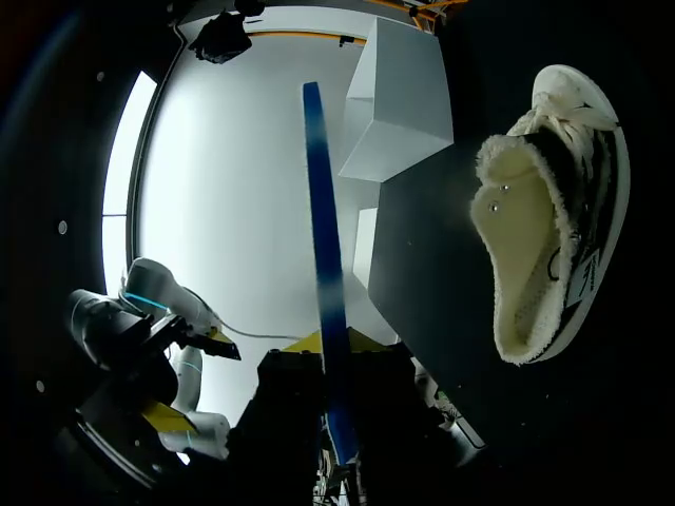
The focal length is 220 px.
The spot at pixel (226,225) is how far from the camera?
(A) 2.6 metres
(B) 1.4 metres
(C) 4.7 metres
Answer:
(B) 1.4 metres
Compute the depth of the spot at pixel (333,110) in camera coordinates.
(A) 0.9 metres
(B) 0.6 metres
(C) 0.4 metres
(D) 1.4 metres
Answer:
(D) 1.4 metres
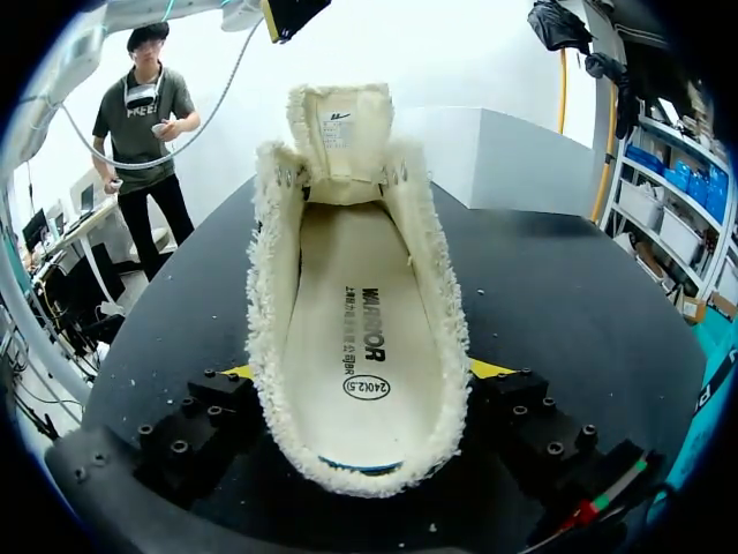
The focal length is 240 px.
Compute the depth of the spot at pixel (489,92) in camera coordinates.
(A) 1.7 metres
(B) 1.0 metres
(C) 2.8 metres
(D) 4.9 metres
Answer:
(B) 1.0 metres
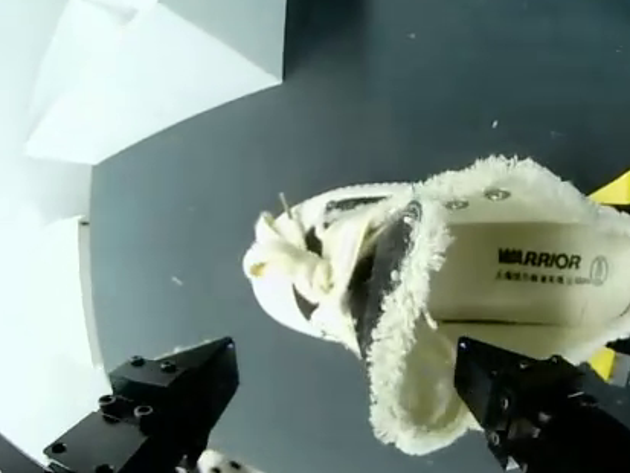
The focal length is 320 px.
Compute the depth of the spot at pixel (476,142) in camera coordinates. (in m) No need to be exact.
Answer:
0.2 metres
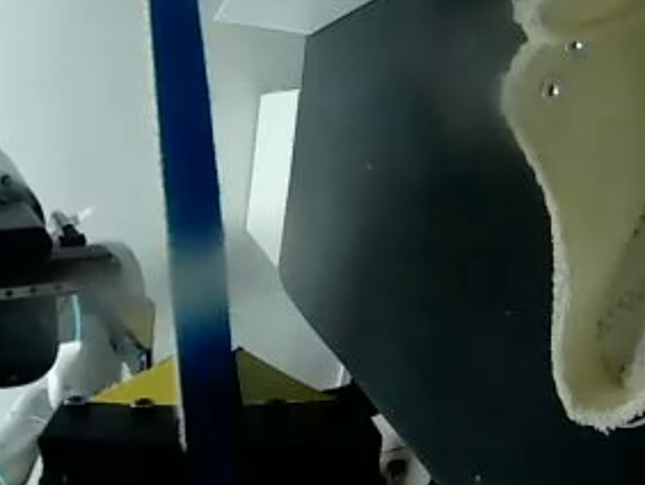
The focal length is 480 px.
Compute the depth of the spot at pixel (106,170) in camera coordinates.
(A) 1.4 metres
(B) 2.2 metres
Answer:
(A) 1.4 metres
